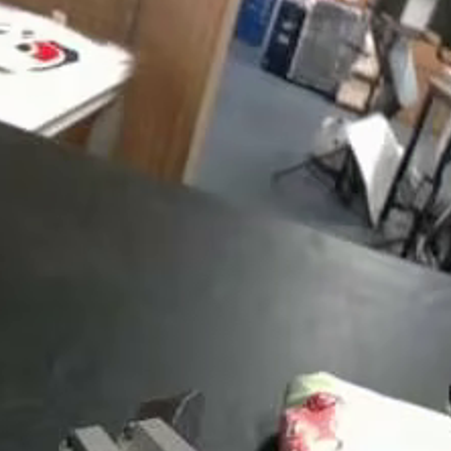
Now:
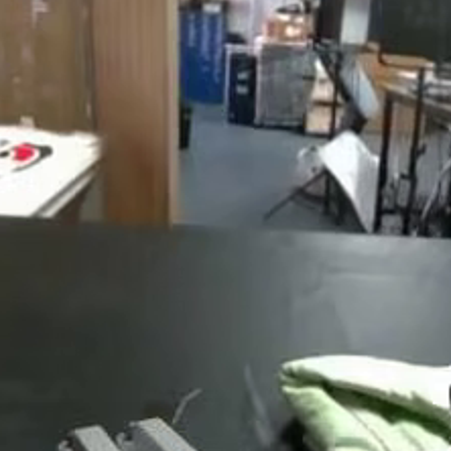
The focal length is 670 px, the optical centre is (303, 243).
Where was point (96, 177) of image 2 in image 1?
[117, 99]
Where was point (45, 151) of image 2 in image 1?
[71, 56]
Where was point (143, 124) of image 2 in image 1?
[183, 55]
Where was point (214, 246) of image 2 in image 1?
[236, 230]
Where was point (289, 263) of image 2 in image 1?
[318, 275]
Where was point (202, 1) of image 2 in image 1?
out of view
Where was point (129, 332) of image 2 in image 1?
[116, 326]
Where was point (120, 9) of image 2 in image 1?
out of view
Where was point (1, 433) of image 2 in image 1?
out of view
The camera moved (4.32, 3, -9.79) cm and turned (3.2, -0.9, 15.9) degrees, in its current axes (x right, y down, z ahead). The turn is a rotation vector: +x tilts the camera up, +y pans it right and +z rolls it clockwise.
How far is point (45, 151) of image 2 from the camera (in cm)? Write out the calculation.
Match in image 1: (71, 56)
Lens distortion: small
Without the rotation = (71, 56) rotated by (-3.2, 0.9, -15.9) degrees = (49, 164)
Disparity in y = 164 - 151 = 13 px
Pixels from centre = 164 - 243 = -79 px
Depth = (focal length · move down - pixels from centre · move ahead) / disparity = (670 · 3 - (-79) · (-9.79)) / 13 = (2010 - 773.41) / 13 = 1236.59 / 13 = 95.1 cm
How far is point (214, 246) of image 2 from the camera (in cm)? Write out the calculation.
Match in image 1: (236, 230)
Lens distortion: small
Without the rotation = (236, 230) rotated by (-3.2, 0.9, -15.9) degrees = (251, 284)
Disparity in y = 284 - 246 = 38 px
Pixels from centre = 284 - 243 = 41 px
Depth = (focal length · move down - pixels from centre · move ahead) / disparity = (670 · 3 - 41 · (-9.79)) / 38 = (2010 - (-401.39)) / 38 = 2411.39 / 38 = 63.5 cm
